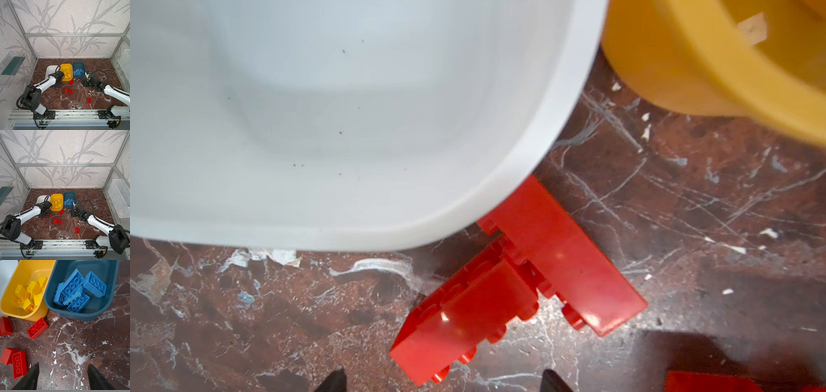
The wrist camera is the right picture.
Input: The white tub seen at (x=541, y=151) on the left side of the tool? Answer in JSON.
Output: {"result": false}
